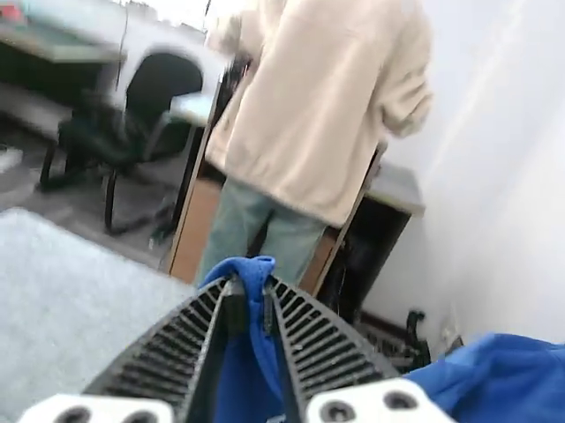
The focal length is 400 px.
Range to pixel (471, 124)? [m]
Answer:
Around 1.688 m.
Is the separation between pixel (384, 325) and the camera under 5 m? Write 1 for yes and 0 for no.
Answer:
1
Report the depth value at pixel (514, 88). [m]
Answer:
I'd say 1.595 m.
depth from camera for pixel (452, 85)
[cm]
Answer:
169.7 cm.
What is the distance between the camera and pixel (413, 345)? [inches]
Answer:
Approximately 73.0 in.
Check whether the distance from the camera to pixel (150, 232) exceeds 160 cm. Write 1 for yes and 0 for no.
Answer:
1
